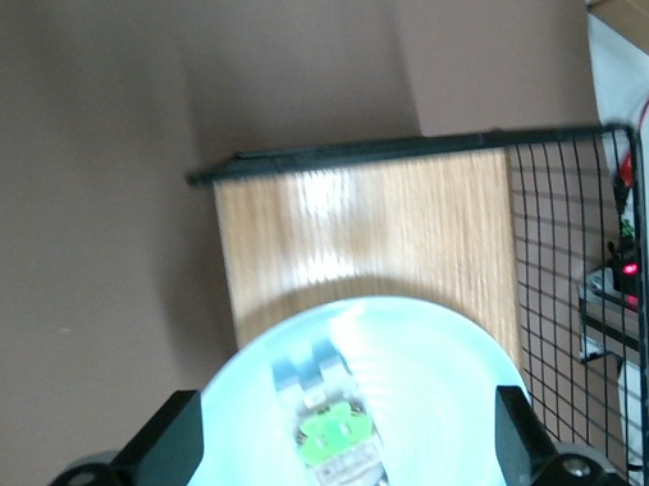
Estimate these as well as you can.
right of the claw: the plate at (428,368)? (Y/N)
Y.
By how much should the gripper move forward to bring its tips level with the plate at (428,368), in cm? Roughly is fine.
About 10 cm along the axis.
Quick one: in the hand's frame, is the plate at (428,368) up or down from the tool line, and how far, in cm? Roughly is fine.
It's 3 cm down.
